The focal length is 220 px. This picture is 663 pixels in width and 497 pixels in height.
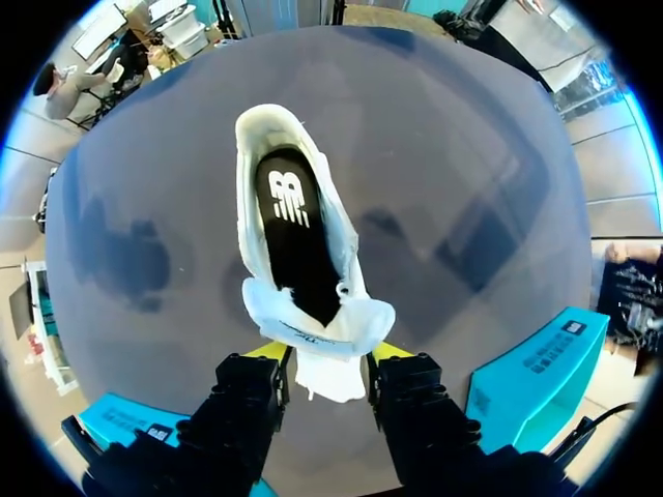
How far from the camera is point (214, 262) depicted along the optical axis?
0.778ft

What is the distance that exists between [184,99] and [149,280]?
28.6cm

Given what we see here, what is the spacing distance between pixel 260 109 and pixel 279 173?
0.250ft

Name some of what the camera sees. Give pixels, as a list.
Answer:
- lifted white tongue (329, 367)

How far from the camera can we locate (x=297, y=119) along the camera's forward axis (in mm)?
238

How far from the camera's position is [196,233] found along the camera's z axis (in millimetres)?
235

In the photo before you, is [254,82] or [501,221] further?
[501,221]

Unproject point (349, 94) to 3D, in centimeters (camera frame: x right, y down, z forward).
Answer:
(2.7, -21.6, 24.0)

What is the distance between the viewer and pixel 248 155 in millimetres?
153

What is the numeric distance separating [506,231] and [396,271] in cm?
20.0

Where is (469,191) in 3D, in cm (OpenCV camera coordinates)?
(19.4, -8.7, 25.0)

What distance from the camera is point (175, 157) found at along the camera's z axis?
23.1cm

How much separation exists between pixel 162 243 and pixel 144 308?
10.7 centimetres

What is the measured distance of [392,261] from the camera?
0.808 feet

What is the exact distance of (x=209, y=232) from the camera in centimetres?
23.6

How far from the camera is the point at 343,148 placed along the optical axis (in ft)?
0.793
